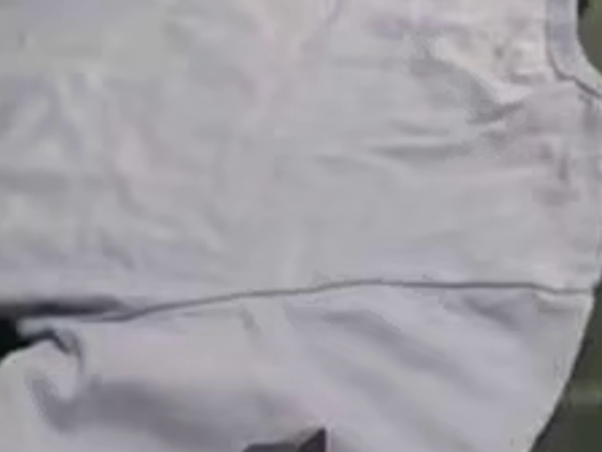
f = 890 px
camera range to the spot at (339, 181) (cm)	37
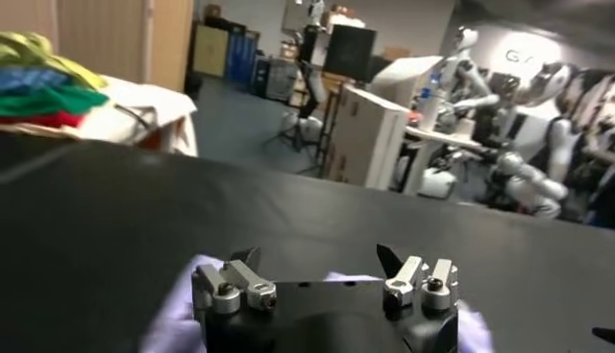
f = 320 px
camera range to the spot at (508, 267) (cm)	46
